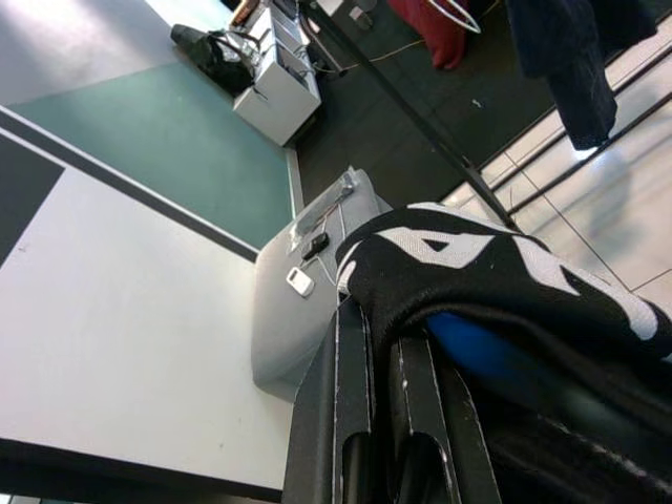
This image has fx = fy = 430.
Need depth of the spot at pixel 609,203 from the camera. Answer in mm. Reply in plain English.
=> Estimated at 1004 millimeters.
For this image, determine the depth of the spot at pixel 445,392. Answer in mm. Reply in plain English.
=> Depth: 69 millimeters.
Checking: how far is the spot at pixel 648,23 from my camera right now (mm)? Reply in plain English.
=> 792 millimeters, roughly.
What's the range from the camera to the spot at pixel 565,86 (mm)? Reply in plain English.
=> I'd say 777 millimeters.
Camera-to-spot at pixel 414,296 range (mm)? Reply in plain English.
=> It's roughly 79 millimeters from the lens.
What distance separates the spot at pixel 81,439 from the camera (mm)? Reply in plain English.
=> The camera is 816 millimeters from the spot at pixel 81,439.
